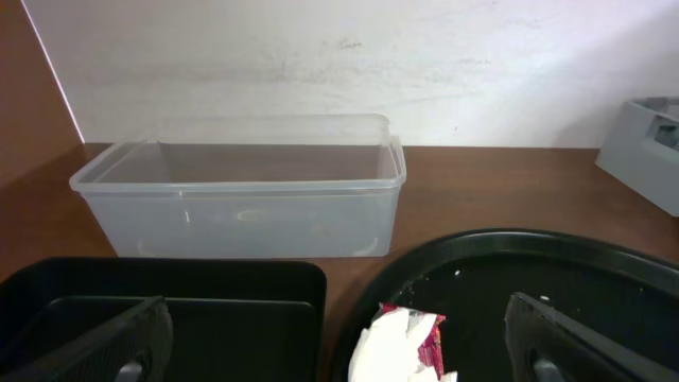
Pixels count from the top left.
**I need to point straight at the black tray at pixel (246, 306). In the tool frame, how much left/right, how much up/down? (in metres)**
The gripper should go 0.083 metres left and 0.153 metres down.

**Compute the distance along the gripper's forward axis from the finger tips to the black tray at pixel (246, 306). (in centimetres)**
I'd say 15.8 centimetres.

